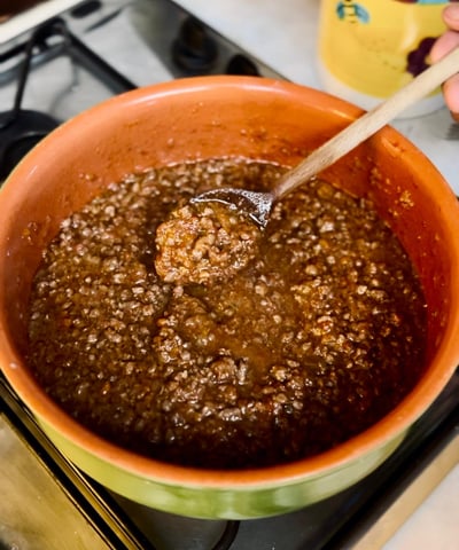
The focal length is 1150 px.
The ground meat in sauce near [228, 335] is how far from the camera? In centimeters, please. Around 64 cm.
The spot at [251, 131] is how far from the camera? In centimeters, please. Around 71 cm.
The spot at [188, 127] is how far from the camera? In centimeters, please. Around 70 cm.
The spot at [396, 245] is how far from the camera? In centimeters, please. Around 69 cm.
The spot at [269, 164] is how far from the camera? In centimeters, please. Around 73 cm.
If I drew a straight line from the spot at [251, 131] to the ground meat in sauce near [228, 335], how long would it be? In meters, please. Estimated: 0.14 m.
